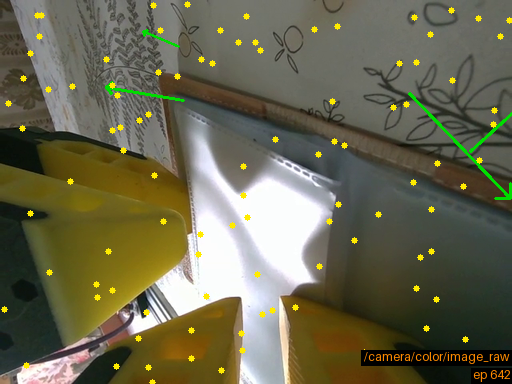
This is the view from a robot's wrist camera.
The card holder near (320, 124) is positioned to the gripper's right.
